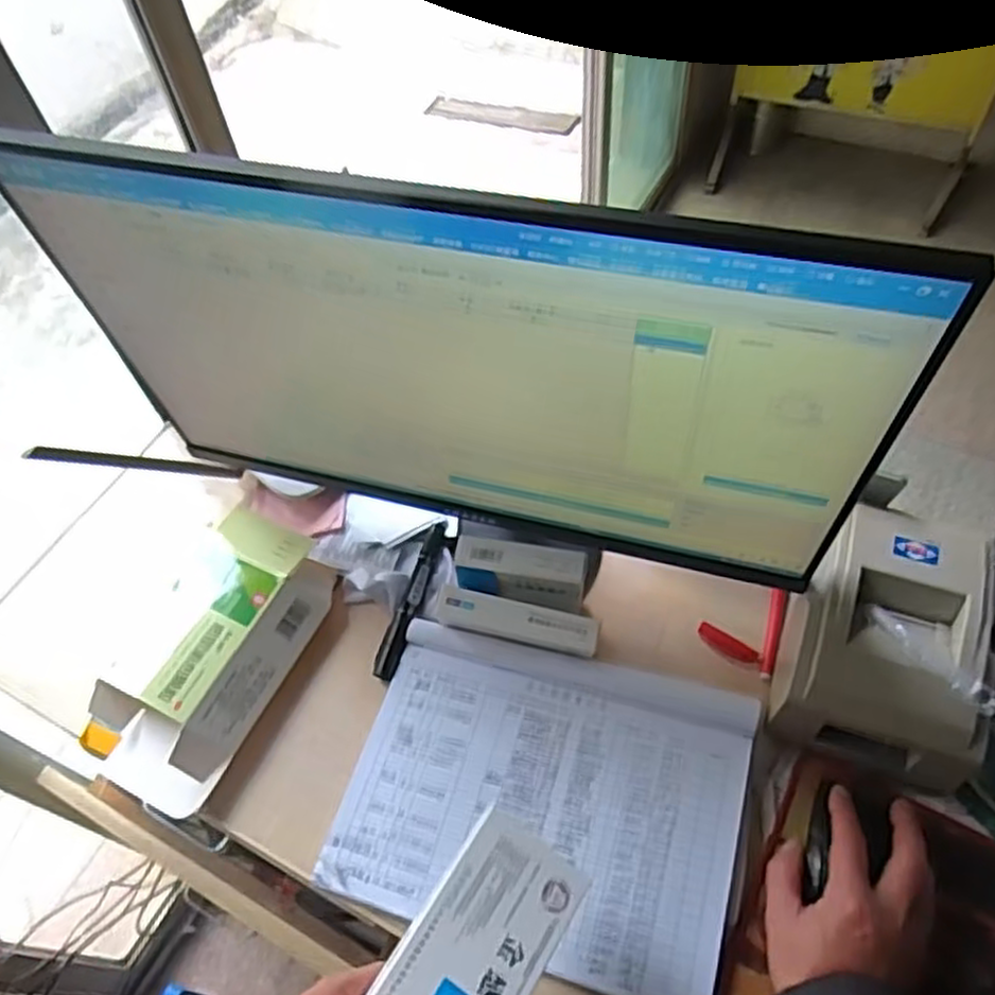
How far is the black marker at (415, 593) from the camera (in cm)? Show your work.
Edge pixels: (445, 524), (377, 678)
True span parallel to the image plane: about 14.7 cm
Span in the image = sqrt((445 - 377)^2 + (678 - 524)^2) = 168 px
Focal length: about 780 px
Depth = focal length * true span / span in the image = 780 * 14.7 / 168 = 68.2 cm
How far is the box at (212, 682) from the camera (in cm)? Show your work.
Edge pixels: (291, 529), (122, 788)
True span parallel to the image plane: about 25.9 cm
Span in the image = sqrt((291 - 122)^2 + (788 - 529)^2) = 309 px
Depth = focal length * true span / span in the image = 780 * 25.9 / 309 = 65.4 cm
